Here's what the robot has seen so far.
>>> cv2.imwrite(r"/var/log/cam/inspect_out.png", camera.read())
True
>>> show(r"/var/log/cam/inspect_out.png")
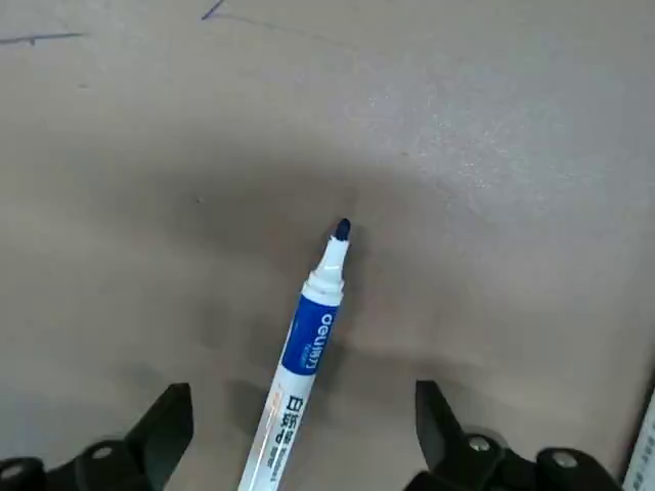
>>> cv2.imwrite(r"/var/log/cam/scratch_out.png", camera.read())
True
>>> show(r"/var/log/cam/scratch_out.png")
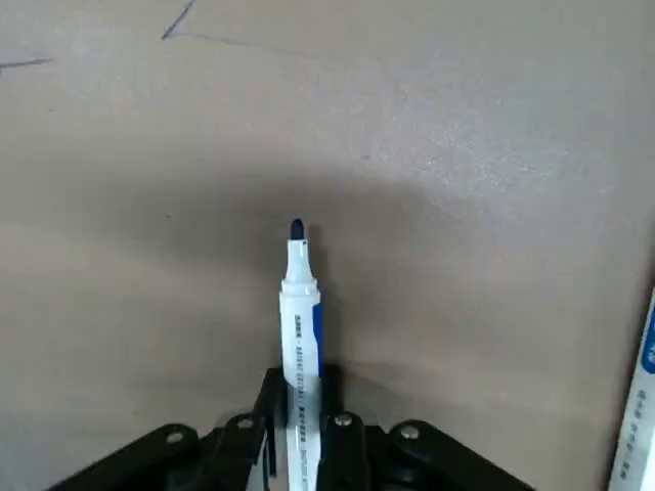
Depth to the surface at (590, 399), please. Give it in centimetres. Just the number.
14.6
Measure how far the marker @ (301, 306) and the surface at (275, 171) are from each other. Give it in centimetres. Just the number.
5.0
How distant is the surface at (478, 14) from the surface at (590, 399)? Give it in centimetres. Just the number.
14.3
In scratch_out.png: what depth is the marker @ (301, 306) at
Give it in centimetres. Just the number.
13.3
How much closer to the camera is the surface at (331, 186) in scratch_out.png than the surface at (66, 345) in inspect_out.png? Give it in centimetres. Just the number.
2.3
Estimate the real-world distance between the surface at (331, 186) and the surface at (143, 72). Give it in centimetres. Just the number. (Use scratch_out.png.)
8.0
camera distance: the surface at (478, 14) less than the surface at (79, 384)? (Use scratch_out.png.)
yes
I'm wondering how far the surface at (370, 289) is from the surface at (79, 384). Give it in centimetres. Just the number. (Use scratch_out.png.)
12.9
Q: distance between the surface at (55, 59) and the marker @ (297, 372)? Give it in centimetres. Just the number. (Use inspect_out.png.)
14.6
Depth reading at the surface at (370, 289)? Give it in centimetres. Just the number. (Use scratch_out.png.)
14.8
